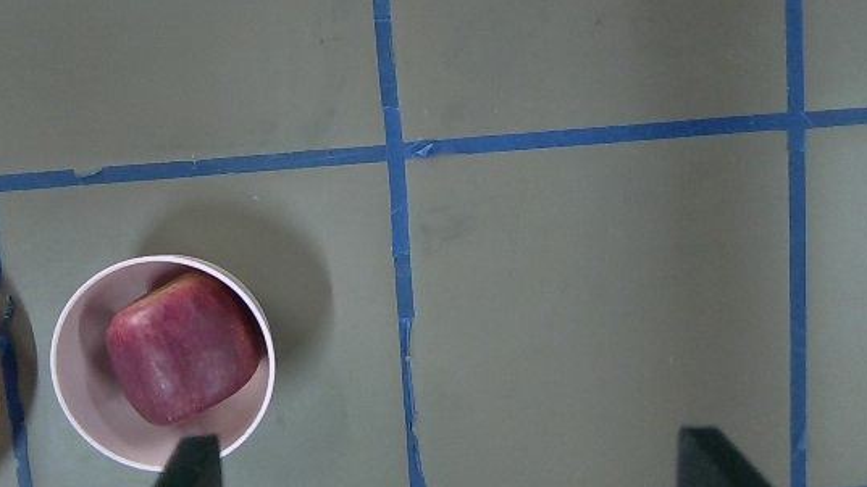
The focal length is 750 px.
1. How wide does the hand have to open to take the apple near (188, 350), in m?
~0.075m
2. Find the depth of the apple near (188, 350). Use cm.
~38.5cm
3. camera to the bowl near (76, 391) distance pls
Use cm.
~40.6cm
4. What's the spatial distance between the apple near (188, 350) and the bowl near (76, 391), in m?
~0.075m
